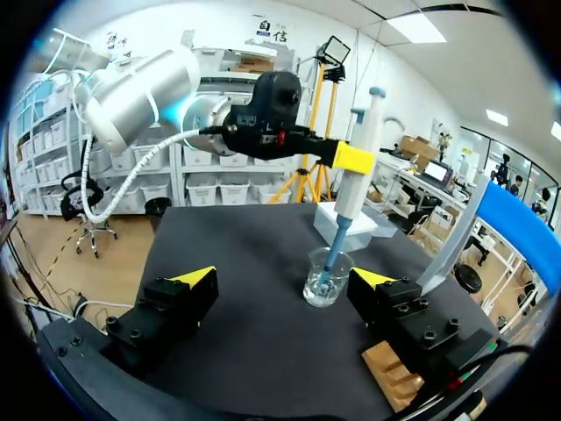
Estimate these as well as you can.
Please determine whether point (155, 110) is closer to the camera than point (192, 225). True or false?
True.
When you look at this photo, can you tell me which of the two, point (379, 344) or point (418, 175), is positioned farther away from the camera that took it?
point (418, 175)
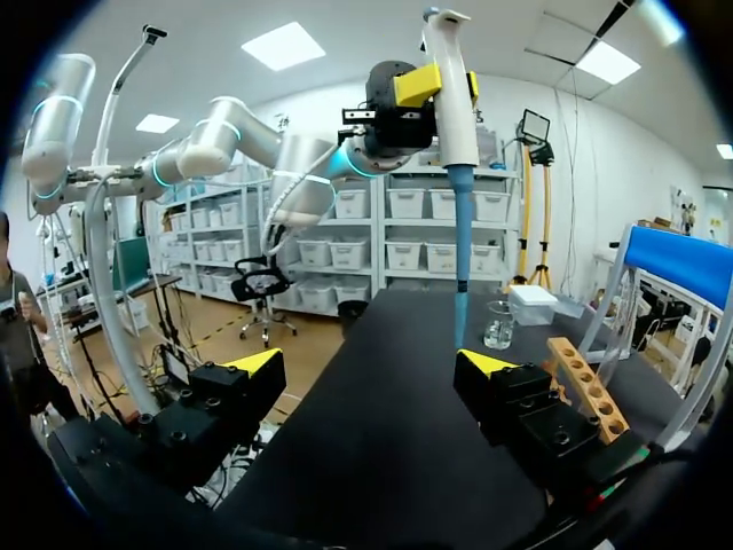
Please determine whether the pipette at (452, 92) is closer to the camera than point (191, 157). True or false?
True.
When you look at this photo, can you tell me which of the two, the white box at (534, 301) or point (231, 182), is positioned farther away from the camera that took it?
point (231, 182)
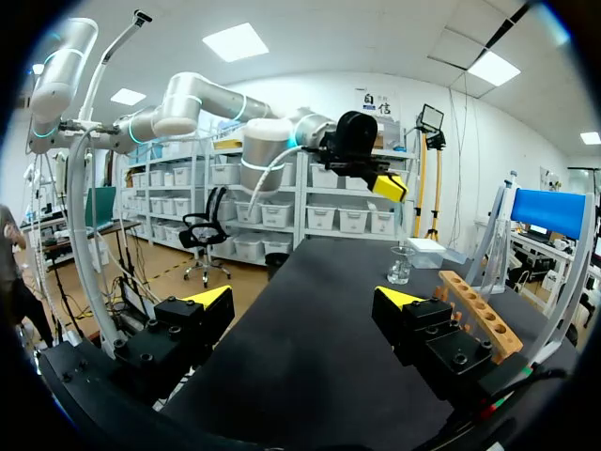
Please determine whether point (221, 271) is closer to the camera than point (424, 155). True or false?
False.
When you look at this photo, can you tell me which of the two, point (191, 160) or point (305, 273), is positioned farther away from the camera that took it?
point (191, 160)
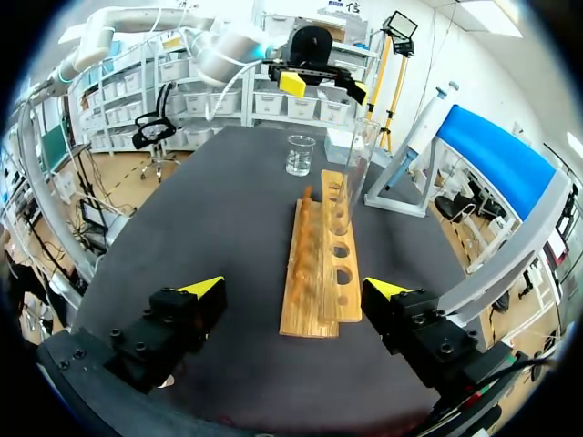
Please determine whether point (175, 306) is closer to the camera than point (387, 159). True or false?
True.
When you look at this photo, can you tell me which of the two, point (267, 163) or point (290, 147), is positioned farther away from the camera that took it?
point (267, 163)
